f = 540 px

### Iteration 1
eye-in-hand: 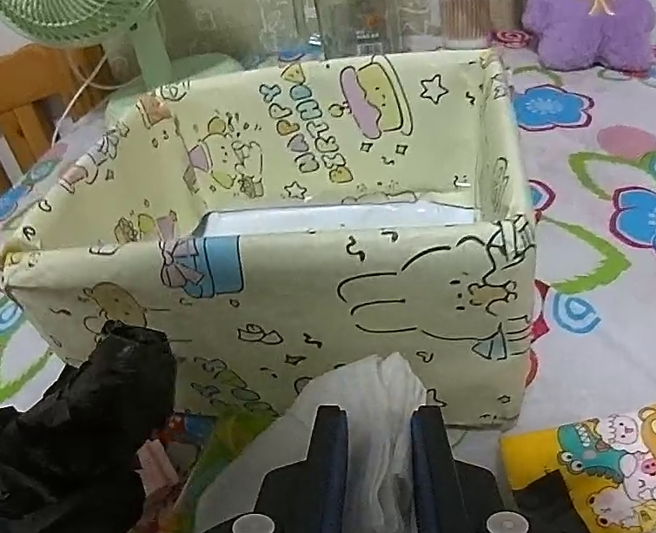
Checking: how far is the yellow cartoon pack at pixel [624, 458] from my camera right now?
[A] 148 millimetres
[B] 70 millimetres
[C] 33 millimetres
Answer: A
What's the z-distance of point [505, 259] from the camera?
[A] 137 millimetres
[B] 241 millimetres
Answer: A
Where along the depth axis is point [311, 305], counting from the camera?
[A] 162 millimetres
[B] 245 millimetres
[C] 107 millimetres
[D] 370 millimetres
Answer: A
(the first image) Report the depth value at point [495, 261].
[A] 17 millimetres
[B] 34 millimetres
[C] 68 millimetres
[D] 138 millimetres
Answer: D

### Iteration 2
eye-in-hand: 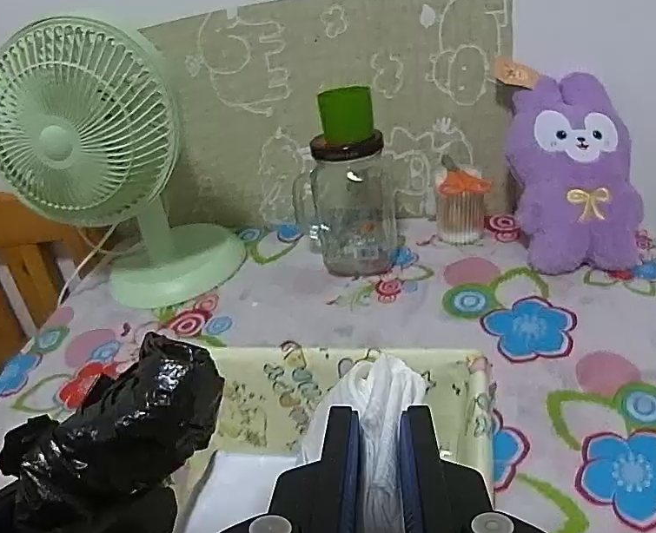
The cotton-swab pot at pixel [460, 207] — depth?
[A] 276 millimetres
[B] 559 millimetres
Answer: B
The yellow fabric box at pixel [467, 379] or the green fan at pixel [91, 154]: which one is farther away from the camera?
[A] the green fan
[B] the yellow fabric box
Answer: A
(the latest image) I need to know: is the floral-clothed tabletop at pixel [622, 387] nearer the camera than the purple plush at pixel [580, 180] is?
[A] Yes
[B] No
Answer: A

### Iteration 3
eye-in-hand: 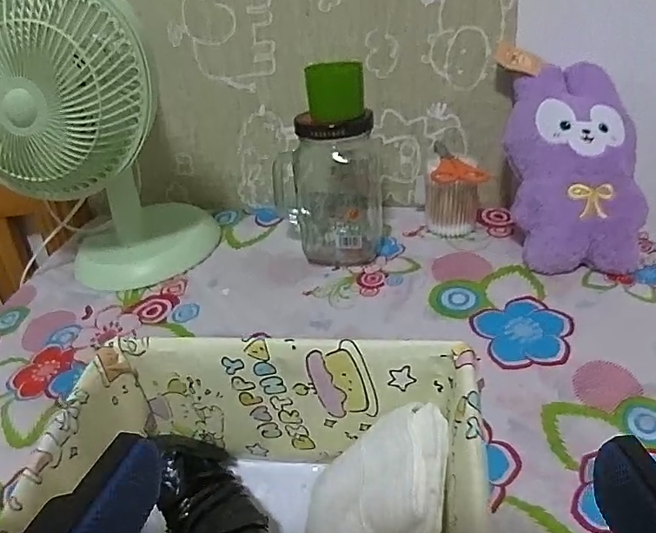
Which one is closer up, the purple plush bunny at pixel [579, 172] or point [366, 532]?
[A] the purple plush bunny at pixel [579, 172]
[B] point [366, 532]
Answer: B
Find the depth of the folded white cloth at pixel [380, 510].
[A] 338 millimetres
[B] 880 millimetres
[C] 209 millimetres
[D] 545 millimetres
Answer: C
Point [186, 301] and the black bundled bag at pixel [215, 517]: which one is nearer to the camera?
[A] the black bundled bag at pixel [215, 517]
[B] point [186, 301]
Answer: A
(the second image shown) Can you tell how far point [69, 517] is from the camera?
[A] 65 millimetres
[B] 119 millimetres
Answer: B
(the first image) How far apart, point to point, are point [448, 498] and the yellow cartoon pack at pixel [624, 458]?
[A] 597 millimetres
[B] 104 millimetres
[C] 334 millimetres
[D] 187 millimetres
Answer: B

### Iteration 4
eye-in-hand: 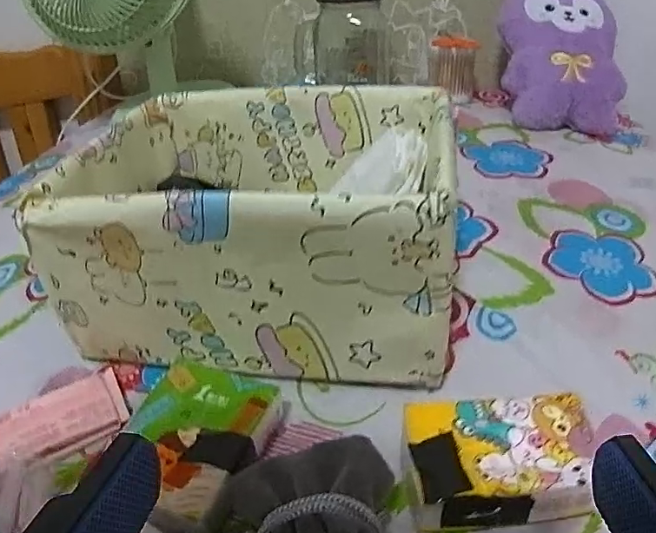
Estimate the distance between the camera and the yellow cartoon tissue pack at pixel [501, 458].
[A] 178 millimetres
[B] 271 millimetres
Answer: A
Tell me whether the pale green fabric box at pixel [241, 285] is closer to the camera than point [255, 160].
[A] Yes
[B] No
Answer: A
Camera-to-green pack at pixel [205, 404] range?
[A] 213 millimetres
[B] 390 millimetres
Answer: A
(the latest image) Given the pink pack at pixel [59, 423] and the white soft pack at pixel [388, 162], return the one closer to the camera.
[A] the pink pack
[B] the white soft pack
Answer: A

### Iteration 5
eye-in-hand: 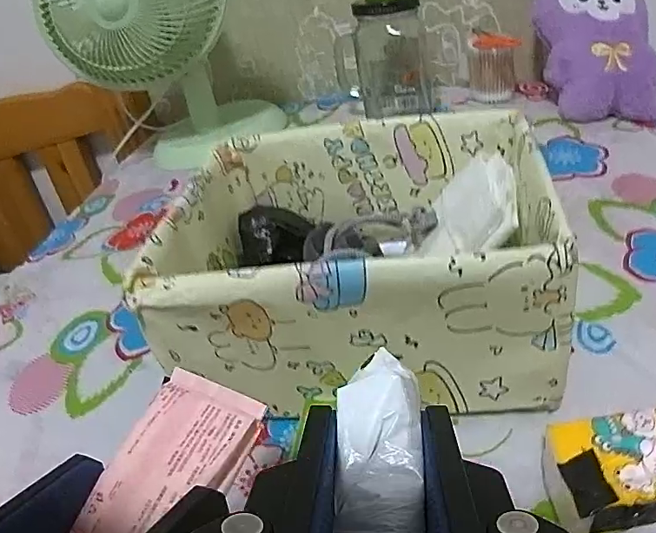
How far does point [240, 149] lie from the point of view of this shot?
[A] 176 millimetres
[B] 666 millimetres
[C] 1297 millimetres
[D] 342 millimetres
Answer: D
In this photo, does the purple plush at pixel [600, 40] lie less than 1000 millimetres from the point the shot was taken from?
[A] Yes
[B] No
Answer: A
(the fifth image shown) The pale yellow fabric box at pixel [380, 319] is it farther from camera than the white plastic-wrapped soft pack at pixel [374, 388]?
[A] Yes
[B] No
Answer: A

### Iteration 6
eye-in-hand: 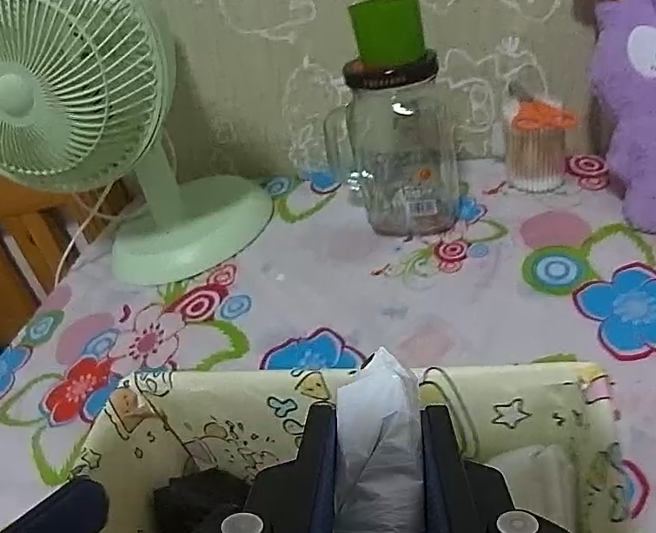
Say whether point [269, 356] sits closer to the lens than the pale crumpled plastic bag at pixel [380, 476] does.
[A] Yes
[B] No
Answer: B
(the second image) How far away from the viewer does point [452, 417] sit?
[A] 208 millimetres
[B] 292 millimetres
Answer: B
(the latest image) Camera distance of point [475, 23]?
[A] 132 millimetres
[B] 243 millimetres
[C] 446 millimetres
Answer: C
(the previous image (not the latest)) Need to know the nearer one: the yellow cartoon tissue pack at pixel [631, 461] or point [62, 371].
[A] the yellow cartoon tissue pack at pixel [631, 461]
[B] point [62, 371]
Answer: A
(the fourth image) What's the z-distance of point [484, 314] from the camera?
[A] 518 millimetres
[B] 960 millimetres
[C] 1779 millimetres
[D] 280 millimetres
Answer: D
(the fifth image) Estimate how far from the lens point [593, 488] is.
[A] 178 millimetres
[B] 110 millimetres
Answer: A
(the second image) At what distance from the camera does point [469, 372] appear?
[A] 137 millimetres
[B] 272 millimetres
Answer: B
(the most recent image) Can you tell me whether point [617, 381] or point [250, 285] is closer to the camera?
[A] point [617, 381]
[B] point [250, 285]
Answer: A
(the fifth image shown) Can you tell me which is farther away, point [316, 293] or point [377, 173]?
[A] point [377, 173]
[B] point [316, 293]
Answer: A
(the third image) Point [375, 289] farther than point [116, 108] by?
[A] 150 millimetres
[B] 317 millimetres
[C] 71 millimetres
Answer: C
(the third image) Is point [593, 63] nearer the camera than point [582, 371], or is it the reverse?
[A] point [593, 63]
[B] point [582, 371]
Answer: B
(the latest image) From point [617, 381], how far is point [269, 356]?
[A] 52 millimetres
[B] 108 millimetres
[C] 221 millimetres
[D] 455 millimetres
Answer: C
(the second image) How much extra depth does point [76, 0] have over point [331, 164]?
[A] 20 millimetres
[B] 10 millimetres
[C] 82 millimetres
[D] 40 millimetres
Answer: C
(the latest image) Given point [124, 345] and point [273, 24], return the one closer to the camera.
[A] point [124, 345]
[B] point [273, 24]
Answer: A
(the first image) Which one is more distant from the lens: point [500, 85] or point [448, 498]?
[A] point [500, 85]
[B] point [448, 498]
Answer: A
